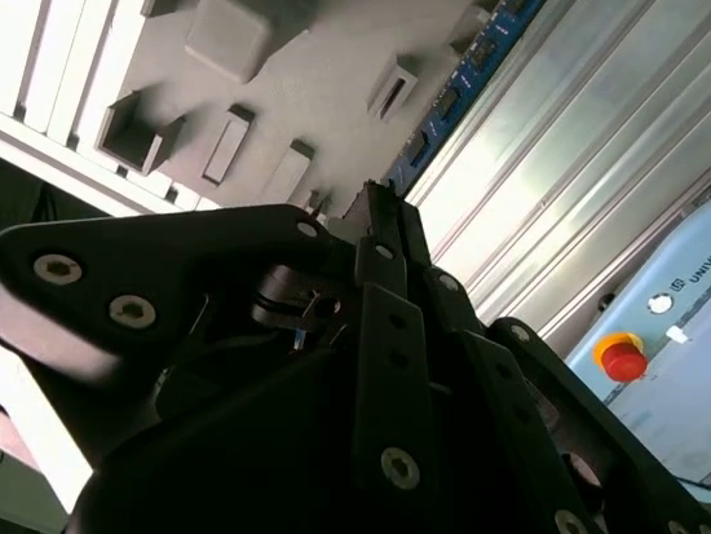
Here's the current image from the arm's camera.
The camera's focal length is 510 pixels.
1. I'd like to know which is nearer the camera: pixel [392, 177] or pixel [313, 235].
I'd say pixel [313, 235].
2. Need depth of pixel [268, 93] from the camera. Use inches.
Looks like 13 inches.
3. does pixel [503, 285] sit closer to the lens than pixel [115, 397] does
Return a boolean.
false
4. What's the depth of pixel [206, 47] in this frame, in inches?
The depth is 8 inches.
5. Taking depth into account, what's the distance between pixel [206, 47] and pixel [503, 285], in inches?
Best guess: 12 inches.
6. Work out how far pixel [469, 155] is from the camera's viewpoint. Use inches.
Depth: 14 inches.
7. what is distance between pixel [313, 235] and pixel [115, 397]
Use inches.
It comes to 2 inches.
